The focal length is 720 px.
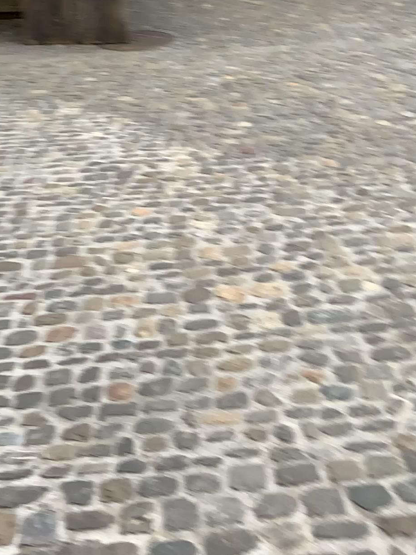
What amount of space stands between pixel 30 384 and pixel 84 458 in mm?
384

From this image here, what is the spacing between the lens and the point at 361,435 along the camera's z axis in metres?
2.09

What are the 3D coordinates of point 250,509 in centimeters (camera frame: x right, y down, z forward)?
(11, 58, 188)

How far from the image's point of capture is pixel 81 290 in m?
2.80

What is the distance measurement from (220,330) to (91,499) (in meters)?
0.81

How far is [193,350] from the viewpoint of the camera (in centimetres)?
246

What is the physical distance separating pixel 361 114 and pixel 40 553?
3.46m

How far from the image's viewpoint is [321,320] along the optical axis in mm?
2585

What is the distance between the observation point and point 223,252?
3.02 meters

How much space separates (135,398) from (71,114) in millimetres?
2880

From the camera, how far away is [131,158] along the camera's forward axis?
3944mm

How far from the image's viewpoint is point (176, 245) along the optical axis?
3.09m

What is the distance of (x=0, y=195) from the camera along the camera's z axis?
141 inches

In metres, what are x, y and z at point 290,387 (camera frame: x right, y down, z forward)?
(0.26, 0.34, 2.28)

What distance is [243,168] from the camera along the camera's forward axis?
378 centimetres

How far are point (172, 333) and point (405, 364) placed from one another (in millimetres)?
782

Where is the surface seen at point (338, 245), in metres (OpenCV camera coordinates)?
(0.55, -0.13, 3.04)
